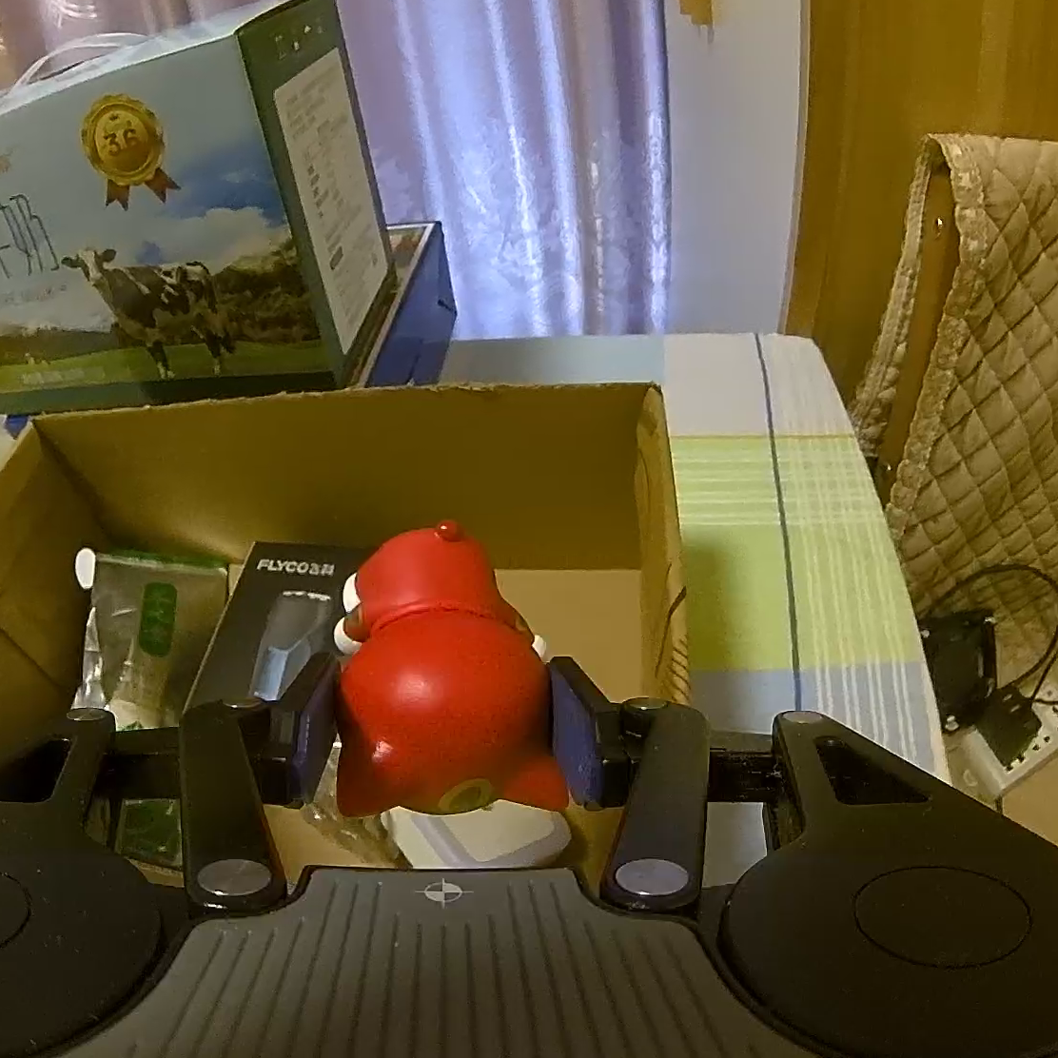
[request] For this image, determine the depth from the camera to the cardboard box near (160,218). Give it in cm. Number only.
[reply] 30.2
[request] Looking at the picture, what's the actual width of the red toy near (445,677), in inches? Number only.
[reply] 1.5
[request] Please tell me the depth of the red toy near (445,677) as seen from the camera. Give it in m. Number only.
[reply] 0.120
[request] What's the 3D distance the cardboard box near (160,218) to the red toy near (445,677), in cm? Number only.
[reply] 28.2
